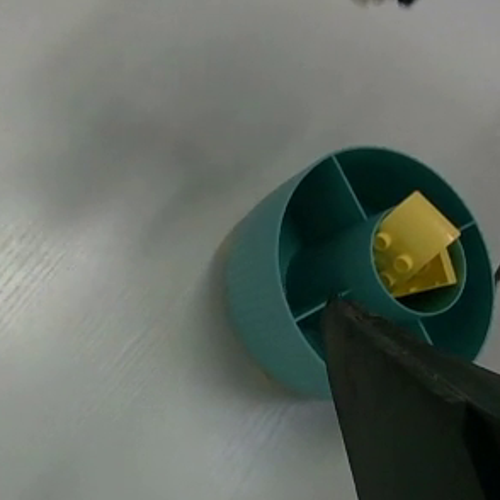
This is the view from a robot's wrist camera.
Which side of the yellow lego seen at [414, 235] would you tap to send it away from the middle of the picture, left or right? left
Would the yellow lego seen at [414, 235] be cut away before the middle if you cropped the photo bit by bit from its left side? no
